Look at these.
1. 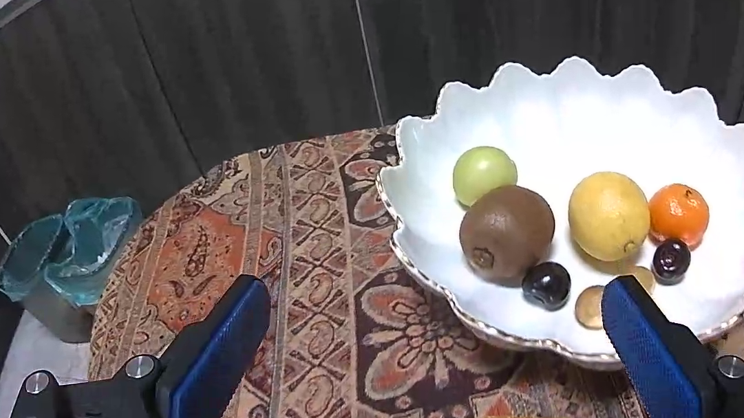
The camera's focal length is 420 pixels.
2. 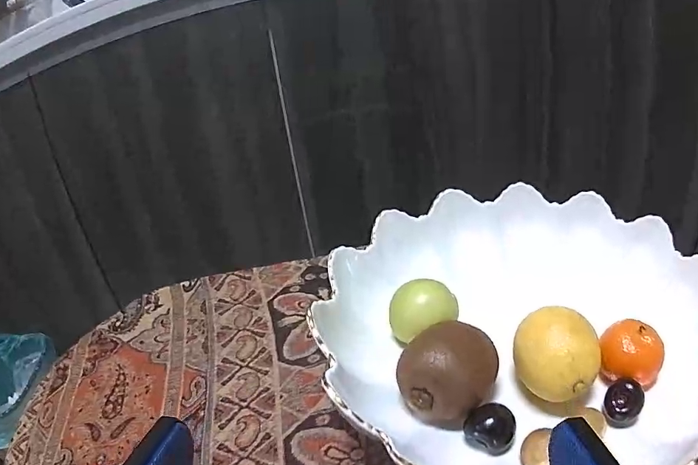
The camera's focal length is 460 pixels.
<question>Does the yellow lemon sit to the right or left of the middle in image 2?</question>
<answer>Right</answer>
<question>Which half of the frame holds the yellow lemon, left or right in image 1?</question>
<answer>Right</answer>
